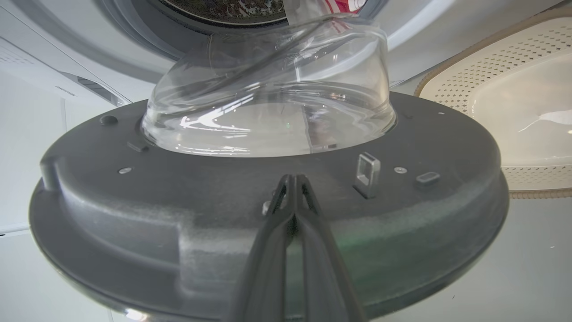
(1) Camera-to-pixel x=484, y=309 range?
[a] 40.8 cm
[b] 80.0 cm
Solution: [a] 40.8 cm
(2) I'd like the distance from the camera to pixel x=473, y=293.
[a] 42.7 cm
[b] 83.3 cm
Solution: [a] 42.7 cm
(3) How far off is pixel x=520, y=274 from whoever took this picture?
[a] 60.9 cm
[b] 103.2 cm
[c] 36.0 cm
Solution: [c] 36.0 cm
(4) what depth is pixel x=506, y=258 at
[a] 38.2 cm
[b] 17.5 cm
Solution: [a] 38.2 cm
(5) What's the camera's distance to pixel x=515, y=125?
[a] 76.7 cm
[b] 37.1 cm
Solution: [b] 37.1 cm
(6) Compute the depth of pixel x=514, y=240 in camera coordinates.
[a] 37.1 cm
[b] 26.0 cm
Solution: [a] 37.1 cm
